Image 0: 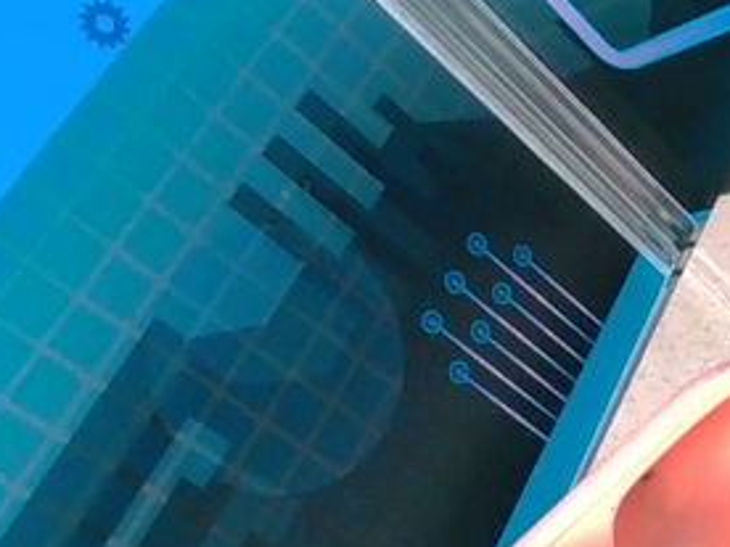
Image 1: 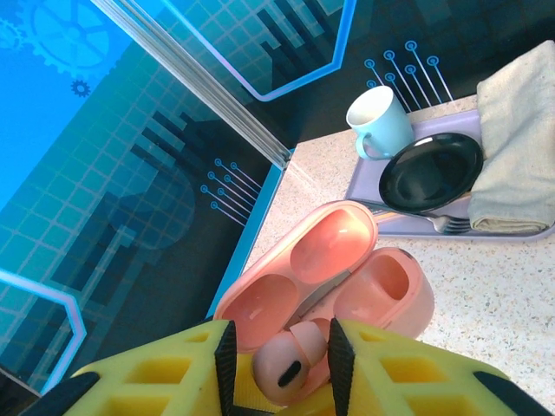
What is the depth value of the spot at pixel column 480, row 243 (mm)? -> The spot at pixel column 480, row 243 sits about 414 millimeters away.
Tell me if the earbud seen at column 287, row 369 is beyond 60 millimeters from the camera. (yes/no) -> Yes
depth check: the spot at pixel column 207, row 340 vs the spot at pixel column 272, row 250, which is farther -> The spot at pixel column 272, row 250 is the farther one.
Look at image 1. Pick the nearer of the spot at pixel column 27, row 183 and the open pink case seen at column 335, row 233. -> The open pink case seen at column 335, row 233, it seems.
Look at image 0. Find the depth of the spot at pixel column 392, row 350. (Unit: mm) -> Roughly 751 millimeters from the viewpoint.
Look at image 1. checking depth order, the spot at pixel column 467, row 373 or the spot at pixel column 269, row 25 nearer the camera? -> The spot at pixel column 467, row 373 sits closer.
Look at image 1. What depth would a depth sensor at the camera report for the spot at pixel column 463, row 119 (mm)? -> Estimated at 529 millimeters.
